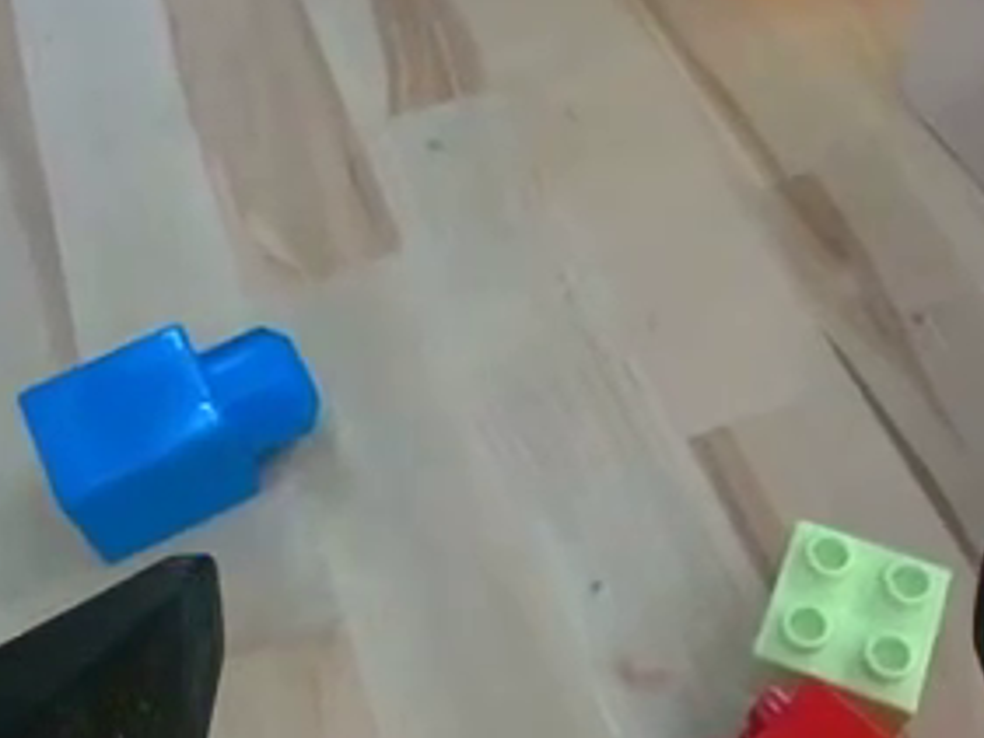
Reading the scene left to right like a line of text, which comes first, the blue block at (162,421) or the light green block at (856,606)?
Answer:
the blue block
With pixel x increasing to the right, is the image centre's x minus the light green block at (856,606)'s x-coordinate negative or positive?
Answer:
negative
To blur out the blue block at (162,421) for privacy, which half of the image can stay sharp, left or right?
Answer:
right
